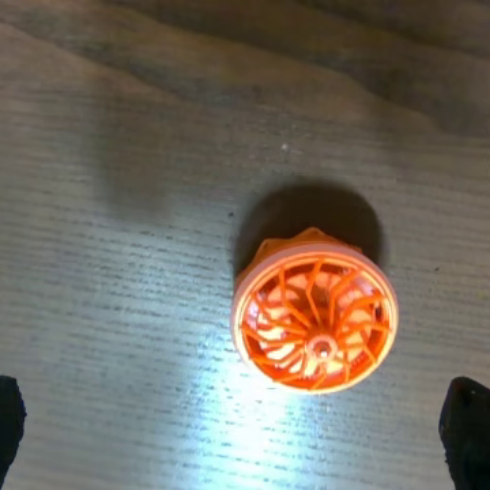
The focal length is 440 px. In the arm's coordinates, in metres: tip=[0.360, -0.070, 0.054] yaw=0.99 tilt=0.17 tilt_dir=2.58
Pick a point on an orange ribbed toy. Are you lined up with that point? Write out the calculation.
Orange ribbed toy: pixel (316, 327)
Where the gripper would land: (223, 288)
Error right in the image ~ 0.028 m
Error up in the image ~ -0.001 m
Image right, in the arm's axes = (cos(yaw), sin(yaw)) = (cos(0.99), sin(0.99)) = (0.549, 0.836)
Image up, in the arm's axes = (-sin(yaw), cos(yaw)) = (-0.836, 0.549)
Move = error right * image right + error up * image up = 0.028 * (0.549, 0.836) + (-0.001) * (-0.836, 0.549) = (0.016, 0.023) m
New position = tip + move = (0.360, -0.070) + (0.016, 0.023) = (0.376, -0.047) m
Distance to move = sqrt(0.016**2 + 0.023**2) = 0.028 m
Lined up (within 0.02 m)? 0.028 >= 0.02, so no
